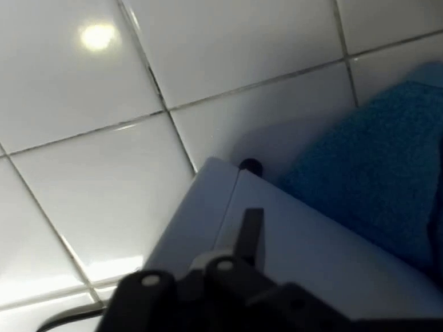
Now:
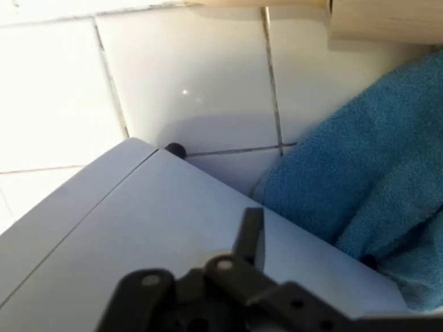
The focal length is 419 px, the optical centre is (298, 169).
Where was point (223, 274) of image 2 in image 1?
on the gripper
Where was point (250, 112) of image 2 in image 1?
[302, 18]
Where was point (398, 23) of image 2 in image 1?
out of view
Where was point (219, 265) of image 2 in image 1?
on the gripper
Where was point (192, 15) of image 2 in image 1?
out of view
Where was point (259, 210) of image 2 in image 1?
on the gripper
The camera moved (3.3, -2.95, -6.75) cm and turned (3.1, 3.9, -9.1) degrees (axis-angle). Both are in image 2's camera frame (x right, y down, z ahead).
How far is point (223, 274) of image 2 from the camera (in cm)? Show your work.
In image 1: it moves with the camera, so can't triangulate
Depth ≈ 11.2 cm
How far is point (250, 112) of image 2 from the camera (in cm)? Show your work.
In image 1: (302, 18)
Lens distortion: small
Without the rotation = (302, 18) rotated by (-3.1, -3.9, 9.1) degrees = (295, 43)
Parallax in y = 43 − 112 = -69 px
Pixels from centre = 43 − 169 = -126 px
Depth = (focal length × move down − pixels from centre × move ahead) ÷ parallax = (419 × (-2.95) − (-126) × (-6.75)) ÷ (-69) = (-1236.05 − 850.5) ÷ (-69) = -2086.55 ÷ (-69) = 30.2 cm
